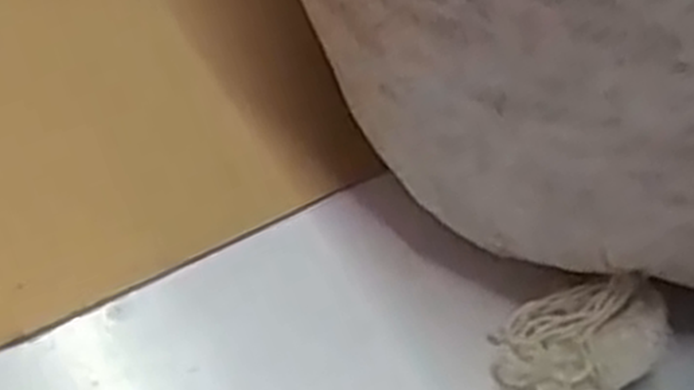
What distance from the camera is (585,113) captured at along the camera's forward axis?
0.234m

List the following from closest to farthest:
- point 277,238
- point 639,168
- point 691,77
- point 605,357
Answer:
point 691,77, point 639,168, point 605,357, point 277,238

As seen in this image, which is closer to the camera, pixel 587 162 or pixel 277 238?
pixel 587 162

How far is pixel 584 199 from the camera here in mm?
257

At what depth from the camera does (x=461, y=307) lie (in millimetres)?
311

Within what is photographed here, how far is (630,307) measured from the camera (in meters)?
0.296

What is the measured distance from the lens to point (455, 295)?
312mm

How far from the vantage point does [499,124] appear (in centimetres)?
24.5

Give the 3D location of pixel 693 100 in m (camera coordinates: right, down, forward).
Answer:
(0.072, -0.020, 0.225)

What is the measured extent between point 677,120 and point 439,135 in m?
0.057

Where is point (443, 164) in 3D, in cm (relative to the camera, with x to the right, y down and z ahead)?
(2.4, -0.8, 26.9)

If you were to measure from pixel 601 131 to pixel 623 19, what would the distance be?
34 mm

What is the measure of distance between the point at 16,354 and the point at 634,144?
0.171m

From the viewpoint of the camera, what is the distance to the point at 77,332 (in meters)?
0.294

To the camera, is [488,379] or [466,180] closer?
[466,180]

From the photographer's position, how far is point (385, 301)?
12.15 inches

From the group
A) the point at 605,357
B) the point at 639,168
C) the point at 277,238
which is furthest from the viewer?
the point at 277,238

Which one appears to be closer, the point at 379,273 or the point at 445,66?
the point at 445,66

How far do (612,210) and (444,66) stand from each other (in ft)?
0.181

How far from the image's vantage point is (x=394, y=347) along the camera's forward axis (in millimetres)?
302

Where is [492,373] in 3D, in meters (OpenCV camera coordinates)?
(0.041, 0.050, 0.301)

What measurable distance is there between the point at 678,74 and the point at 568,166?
1.49 inches

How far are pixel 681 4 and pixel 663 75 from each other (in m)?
0.020
